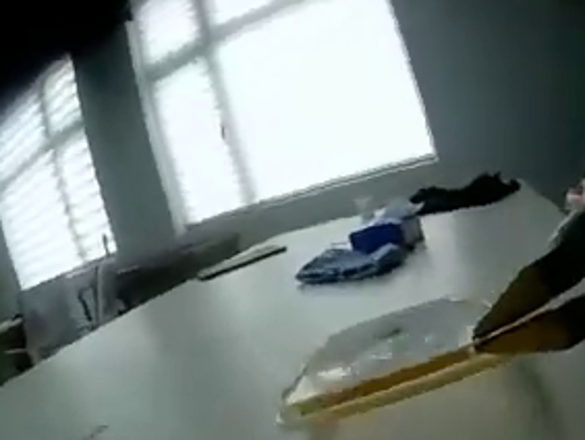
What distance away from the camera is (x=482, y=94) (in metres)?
1.990

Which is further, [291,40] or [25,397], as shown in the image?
[291,40]

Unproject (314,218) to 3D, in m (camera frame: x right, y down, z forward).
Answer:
(0.122, -0.005, 2.495)

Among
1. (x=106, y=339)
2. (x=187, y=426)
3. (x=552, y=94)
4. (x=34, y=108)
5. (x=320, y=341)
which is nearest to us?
(x=187, y=426)

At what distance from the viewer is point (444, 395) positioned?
298mm

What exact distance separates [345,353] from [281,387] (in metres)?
0.073

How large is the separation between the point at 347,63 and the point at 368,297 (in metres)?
1.929

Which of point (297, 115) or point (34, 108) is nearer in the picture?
point (297, 115)

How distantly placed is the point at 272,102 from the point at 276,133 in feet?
0.614

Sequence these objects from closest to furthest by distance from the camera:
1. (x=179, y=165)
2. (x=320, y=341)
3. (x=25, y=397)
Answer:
(x=320, y=341), (x=25, y=397), (x=179, y=165)

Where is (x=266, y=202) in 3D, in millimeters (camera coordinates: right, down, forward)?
(-154, -105, 2606)

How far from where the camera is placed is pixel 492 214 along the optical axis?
97.8 centimetres

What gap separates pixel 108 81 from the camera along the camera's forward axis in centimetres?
299.2

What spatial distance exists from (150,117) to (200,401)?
2.749 m

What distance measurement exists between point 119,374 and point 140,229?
101.27 inches

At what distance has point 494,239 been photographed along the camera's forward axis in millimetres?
733

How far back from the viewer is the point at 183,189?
9.502ft

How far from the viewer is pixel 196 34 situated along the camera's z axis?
2.653 metres

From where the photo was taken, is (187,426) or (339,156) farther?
(339,156)

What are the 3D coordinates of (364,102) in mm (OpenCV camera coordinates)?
(365, -633, 2279)

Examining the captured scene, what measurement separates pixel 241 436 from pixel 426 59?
84.41 inches

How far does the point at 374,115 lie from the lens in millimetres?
2269

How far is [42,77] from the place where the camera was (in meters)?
3.373
